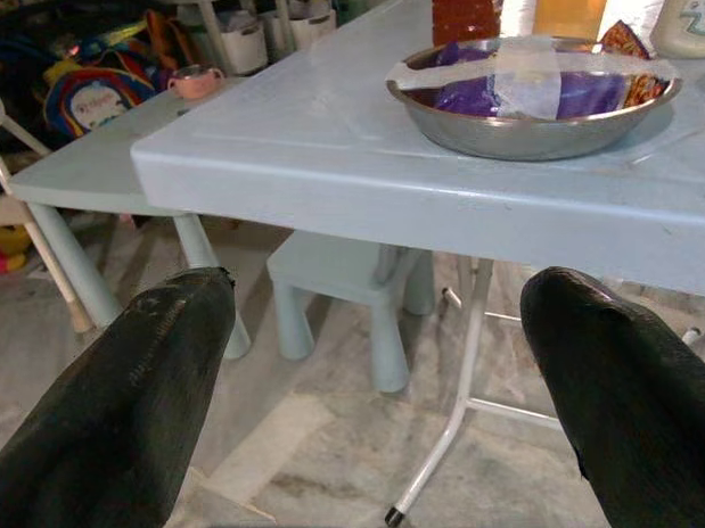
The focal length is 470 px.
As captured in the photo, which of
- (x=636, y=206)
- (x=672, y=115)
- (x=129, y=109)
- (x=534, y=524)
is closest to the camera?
(x=636, y=206)

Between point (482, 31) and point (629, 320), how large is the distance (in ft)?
1.269

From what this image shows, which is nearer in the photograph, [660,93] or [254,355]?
[660,93]

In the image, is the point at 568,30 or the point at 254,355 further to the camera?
the point at 254,355

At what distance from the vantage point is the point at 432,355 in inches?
40.88

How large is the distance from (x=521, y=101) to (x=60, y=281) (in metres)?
1.283

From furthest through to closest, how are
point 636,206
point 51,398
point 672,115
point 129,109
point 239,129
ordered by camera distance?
point 129,109, point 239,129, point 672,115, point 636,206, point 51,398

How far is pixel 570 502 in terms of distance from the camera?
2.555 feet

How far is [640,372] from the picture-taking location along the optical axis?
6.5 centimetres

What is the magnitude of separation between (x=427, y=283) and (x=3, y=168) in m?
1.098

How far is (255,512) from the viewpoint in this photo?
0.821m

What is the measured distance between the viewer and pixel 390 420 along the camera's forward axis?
36.54 inches

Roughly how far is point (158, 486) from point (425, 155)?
0.778 ft

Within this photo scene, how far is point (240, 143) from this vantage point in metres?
0.315

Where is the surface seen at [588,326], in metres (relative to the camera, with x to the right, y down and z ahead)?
(0.039, 0.010, 0.076)

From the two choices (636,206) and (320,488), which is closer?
(636,206)

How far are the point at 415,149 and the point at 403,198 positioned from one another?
4.4cm

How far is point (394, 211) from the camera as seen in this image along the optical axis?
0.258 meters

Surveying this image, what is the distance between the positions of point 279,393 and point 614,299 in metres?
0.989

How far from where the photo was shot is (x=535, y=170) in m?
0.246

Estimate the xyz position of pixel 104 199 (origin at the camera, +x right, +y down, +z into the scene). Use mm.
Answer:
(-481, -125, 899)

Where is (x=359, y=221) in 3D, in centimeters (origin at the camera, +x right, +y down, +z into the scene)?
(0.4, -2.5, 27.2)

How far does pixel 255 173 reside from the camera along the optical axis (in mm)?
284
